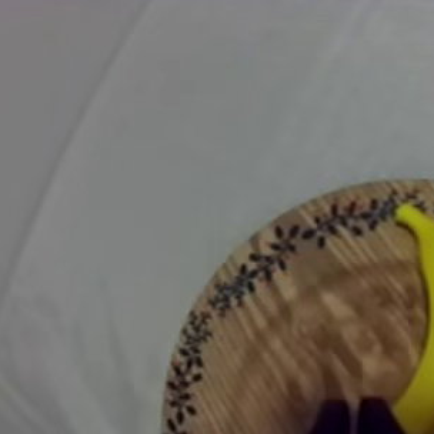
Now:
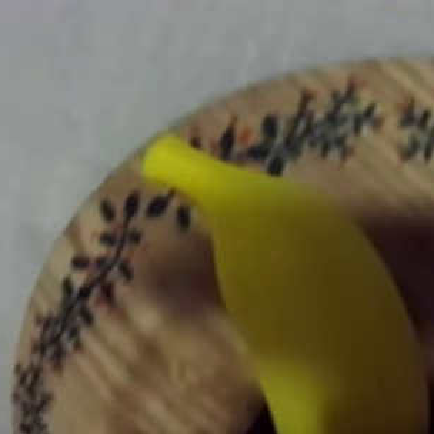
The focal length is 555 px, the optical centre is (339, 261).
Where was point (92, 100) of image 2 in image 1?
[274, 174]
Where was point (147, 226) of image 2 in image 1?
[300, 243]
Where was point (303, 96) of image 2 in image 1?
[392, 192]
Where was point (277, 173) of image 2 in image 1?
[372, 227]
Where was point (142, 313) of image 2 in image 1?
[286, 289]
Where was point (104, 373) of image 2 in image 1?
[252, 320]
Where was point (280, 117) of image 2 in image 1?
[379, 200]
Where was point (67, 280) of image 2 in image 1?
[244, 265]
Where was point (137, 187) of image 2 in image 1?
[298, 223]
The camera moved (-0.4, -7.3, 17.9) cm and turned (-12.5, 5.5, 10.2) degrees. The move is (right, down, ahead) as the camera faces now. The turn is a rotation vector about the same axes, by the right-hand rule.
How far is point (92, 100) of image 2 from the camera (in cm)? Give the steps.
In image 1: (274, 174)
Lens distortion: too large to triangulate
Depth ~ 20.4 cm
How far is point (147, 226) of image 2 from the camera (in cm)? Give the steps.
In image 1: (300, 243)
Lens distortion: too large to triangulate
Depth ~ 19.0 cm
